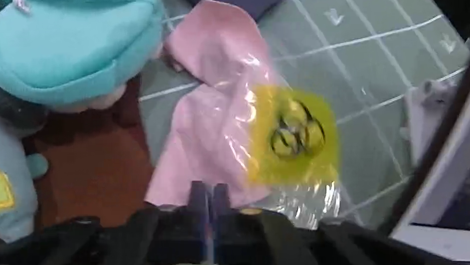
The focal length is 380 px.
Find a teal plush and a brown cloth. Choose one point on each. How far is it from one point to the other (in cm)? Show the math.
Teal plush: at (71, 47), depth ≈ 15.4 cm
Brown cloth: at (96, 157), depth ≈ 17.5 cm
Offset in the image plane ≈ 5.1 cm
Depth offset = 17.5 - 15.4 = 2.1 cm
Distance = √(offset in the image plane² + depth offset²) = √(5.1² + 2.1²) = 5.5 cm
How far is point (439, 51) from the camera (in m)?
0.26
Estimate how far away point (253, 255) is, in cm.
9.5
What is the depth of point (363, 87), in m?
0.23
